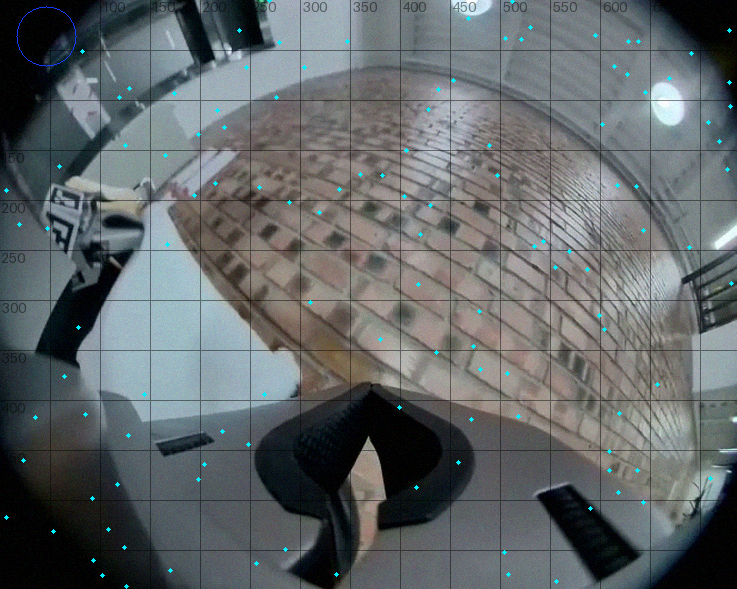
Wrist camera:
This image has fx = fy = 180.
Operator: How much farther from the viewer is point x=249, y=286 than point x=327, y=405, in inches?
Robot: 10.3
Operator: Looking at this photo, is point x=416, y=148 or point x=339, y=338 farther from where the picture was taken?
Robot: point x=416, y=148
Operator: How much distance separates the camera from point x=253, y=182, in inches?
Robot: 18.6
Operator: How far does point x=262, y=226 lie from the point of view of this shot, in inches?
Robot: 15.7
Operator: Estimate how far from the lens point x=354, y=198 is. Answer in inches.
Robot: 16.2
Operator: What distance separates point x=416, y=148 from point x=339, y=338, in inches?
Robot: 25.0
